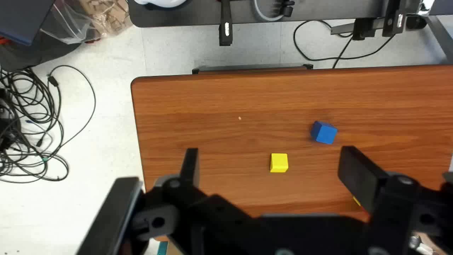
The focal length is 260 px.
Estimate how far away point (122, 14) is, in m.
1.072
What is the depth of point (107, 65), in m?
1.192
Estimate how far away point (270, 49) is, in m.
1.174
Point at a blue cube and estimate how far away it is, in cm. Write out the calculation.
Position in the image: (324, 131)
Opposite edges: (312, 129), (334, 136)
Size in pixels = sqrt((334 - 312)**2 + (136 - 129)**2) = 23 px
Actual size ~ 4.0 cm
Depth = focal length * actual size / size in pixels = 260 * 4.0 / 23 = 45.2 cm
